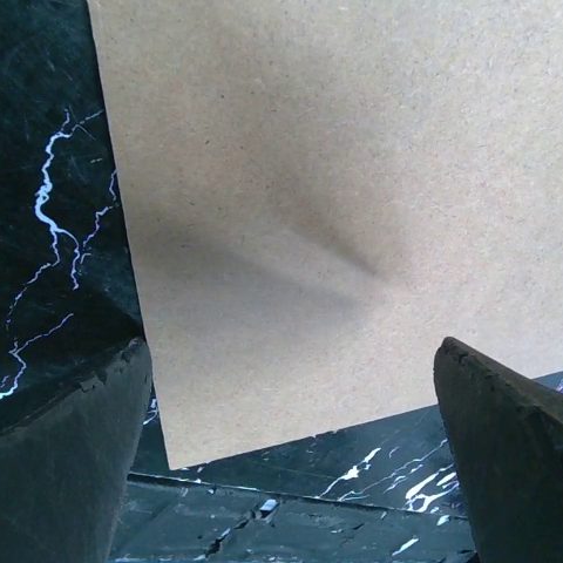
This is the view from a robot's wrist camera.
How far do I shift left or right to line up with the brown board at 489,173? Answer in centimetres.
5.8 cm to the right

Moving forward 2 cm along where it's aimed, does the hand stay short of the brown board at 489,173?
yes

